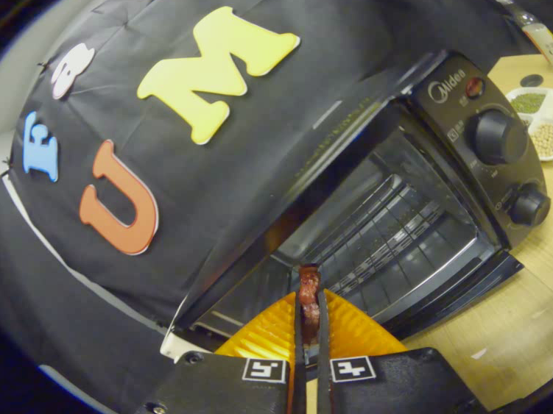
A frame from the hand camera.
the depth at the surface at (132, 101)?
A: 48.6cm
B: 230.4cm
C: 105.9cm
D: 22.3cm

A: 48.6cm

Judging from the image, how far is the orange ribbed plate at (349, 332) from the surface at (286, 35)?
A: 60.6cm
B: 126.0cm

A: 60.6cm

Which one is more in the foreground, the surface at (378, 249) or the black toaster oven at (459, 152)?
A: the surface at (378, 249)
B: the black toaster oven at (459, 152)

B: the black toaster oven at (459, 152)

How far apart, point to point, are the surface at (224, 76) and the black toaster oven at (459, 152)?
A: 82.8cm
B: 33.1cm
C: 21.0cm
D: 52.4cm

D: 52.4cm

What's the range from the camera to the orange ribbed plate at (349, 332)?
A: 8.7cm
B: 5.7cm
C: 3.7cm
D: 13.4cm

A: 8.7cm

